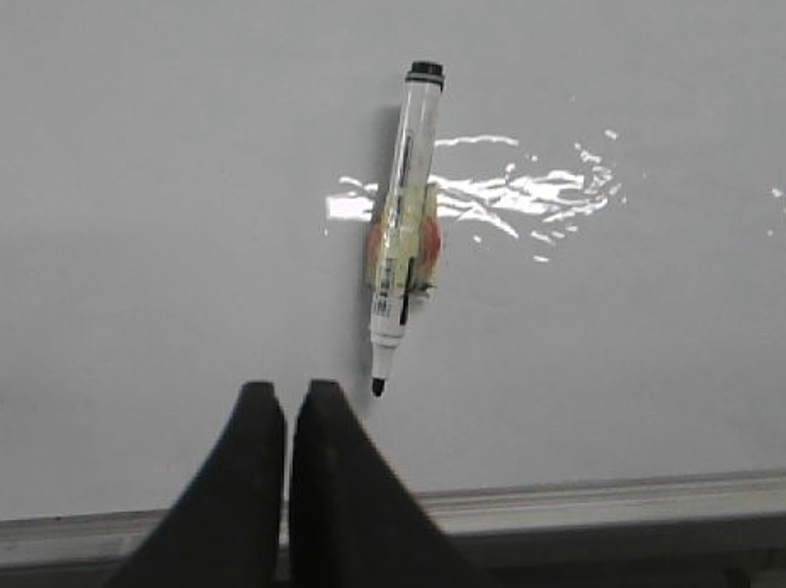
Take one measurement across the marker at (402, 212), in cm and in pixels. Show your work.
True size ≈ 13.3 cm
Endpoints: (375, 395), (425, 62)
Size in pixels = √((425 − 375)² + (395 − 62)²) = 337 px
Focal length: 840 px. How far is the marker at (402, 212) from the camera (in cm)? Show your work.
Depth = focal length × true size ÷ size in pixels = 840 × 13.3 ÷ 337 = 33.2 cm
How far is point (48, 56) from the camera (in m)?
0.353
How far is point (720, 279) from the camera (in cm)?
35.7
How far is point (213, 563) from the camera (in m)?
0.072
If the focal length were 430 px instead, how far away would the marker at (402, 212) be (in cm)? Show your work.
Depth = focal length × true size ÷ size in pixels = 430 × 13.3 ÷ 337 = 17.0 cm
